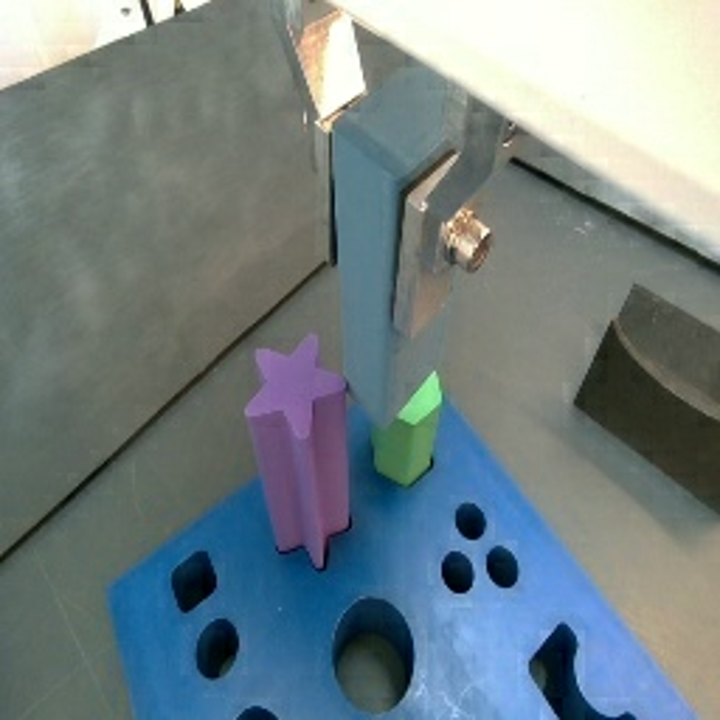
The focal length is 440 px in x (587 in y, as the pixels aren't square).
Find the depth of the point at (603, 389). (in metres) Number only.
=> 0.349
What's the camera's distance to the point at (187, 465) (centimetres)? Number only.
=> 34.5
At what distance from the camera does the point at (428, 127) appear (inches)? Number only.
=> 5.1
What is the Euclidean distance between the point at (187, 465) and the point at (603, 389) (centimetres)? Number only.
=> 33.3
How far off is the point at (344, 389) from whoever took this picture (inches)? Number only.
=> 7.5
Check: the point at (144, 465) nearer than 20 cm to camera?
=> no
